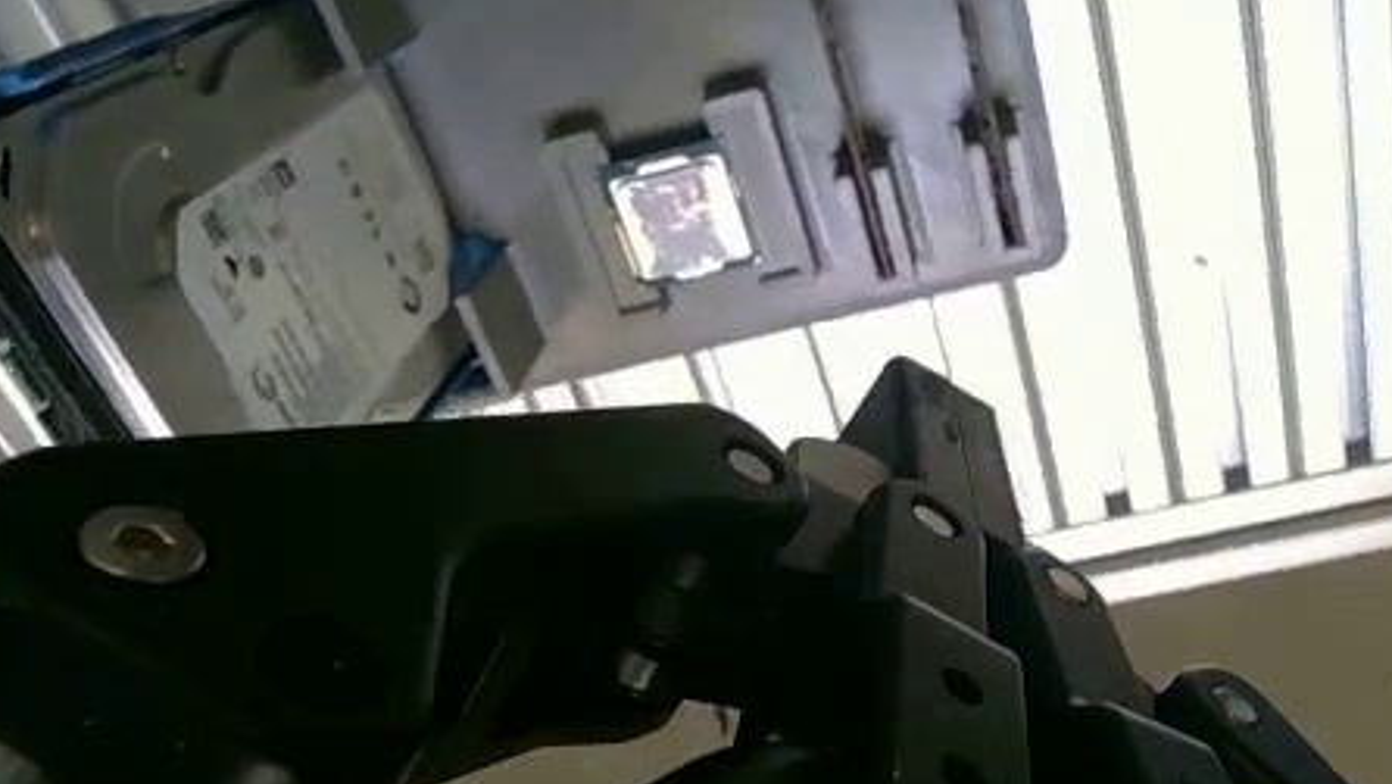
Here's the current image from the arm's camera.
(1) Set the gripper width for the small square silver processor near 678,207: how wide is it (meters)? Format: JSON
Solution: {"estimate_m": 0.036}
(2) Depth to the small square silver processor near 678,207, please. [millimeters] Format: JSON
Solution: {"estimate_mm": 342}
